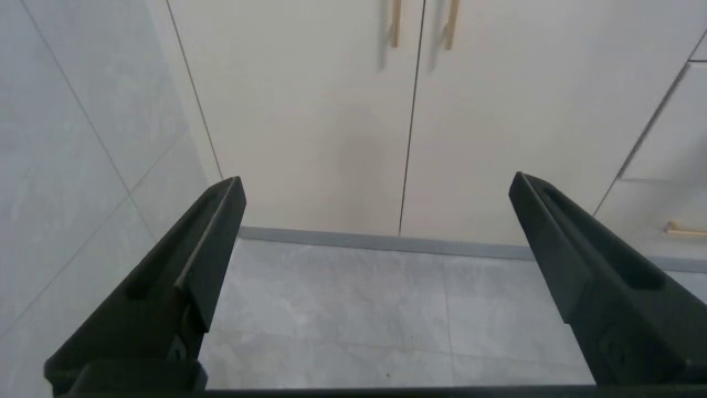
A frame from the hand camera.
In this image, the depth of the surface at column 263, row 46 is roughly 614 millimeters.
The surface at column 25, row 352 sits 401 millimeters from the camera.
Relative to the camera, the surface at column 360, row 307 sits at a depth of 895 millimeters.
